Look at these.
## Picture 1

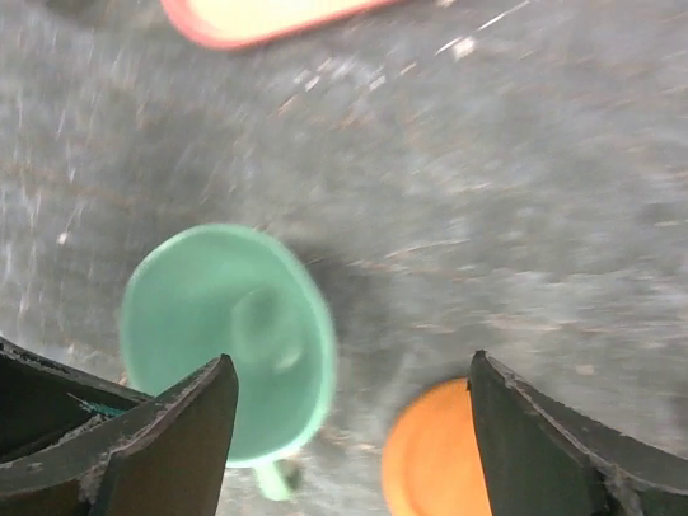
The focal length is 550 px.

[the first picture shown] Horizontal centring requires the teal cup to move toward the right.
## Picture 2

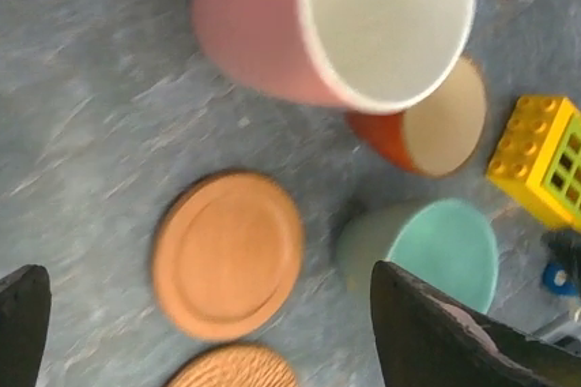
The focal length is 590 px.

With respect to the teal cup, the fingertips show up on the left side of the frame.
